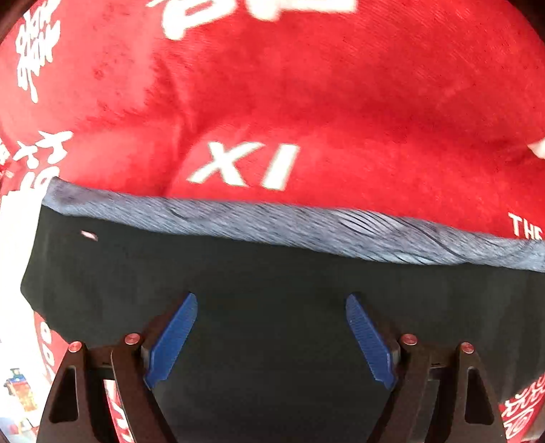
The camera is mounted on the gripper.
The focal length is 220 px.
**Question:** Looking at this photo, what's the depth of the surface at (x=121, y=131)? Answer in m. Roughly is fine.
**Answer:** About 0.23 m.

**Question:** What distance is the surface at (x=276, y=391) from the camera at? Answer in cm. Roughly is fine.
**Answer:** About 11 cm.

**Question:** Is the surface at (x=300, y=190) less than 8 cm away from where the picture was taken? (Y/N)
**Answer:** N.

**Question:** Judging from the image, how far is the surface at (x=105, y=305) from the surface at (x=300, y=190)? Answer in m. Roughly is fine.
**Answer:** About 0.21 m.

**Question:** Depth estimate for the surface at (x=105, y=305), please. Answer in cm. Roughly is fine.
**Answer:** About 16 cm.

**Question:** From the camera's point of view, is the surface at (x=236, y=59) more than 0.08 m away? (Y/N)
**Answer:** Y.

